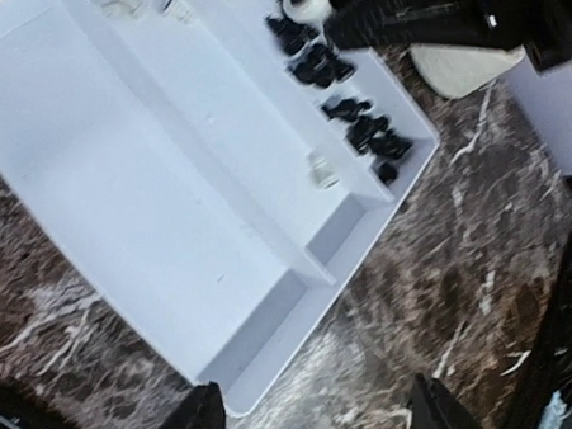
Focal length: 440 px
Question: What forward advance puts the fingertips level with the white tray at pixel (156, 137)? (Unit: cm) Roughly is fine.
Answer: 18 cm

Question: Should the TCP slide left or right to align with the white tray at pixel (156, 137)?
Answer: Left

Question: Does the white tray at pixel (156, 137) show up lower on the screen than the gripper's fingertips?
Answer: No

